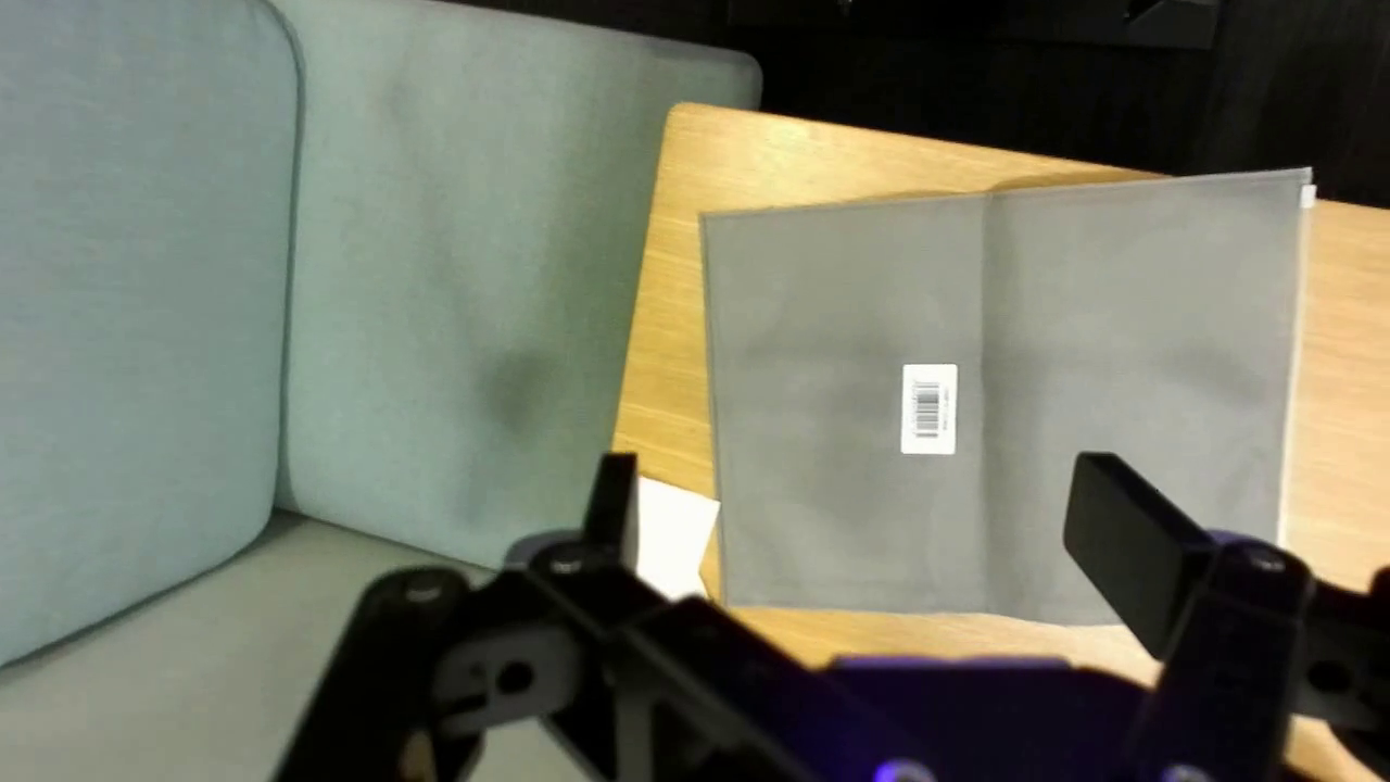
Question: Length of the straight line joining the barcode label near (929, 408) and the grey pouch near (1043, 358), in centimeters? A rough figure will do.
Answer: ~7 centimeters

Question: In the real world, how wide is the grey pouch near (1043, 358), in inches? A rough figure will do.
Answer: About 14 inches.

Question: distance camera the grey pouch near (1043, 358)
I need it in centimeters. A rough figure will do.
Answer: 48 centimeters, roughly.

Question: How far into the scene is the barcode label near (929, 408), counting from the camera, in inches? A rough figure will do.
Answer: 20 inches from the camera.

